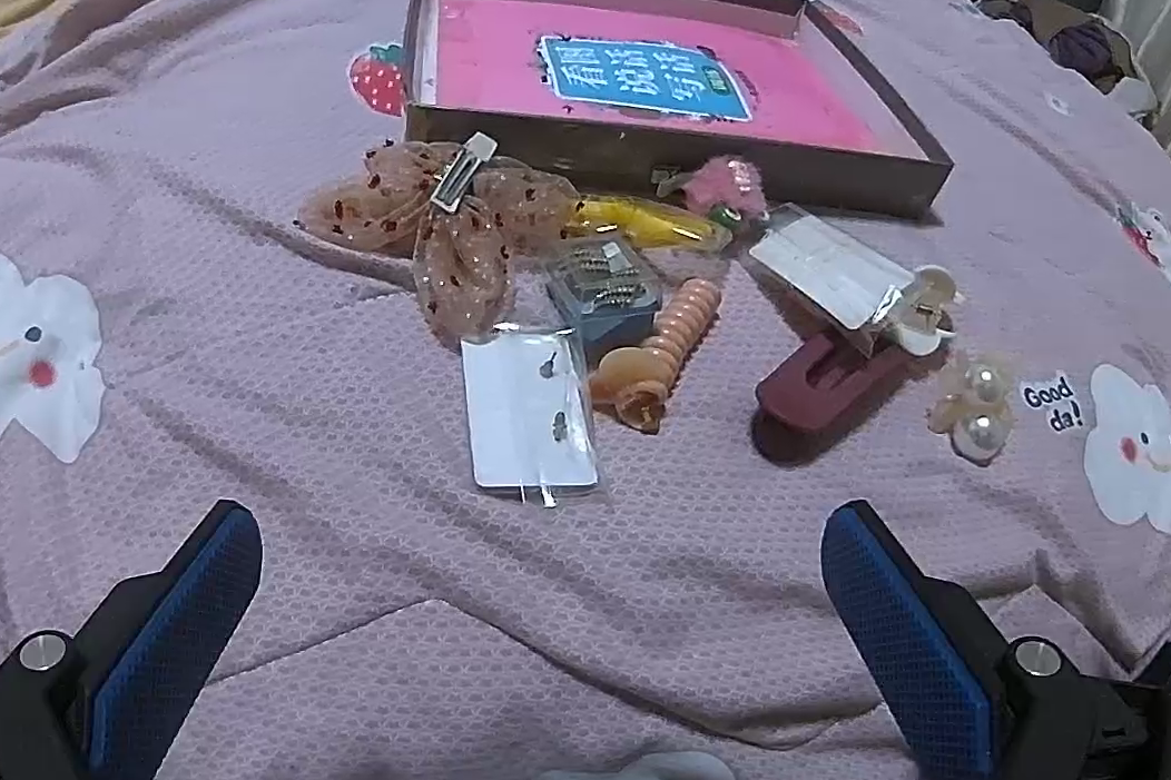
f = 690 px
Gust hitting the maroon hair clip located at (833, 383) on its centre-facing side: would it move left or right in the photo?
right
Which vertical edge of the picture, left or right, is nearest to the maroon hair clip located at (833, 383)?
right
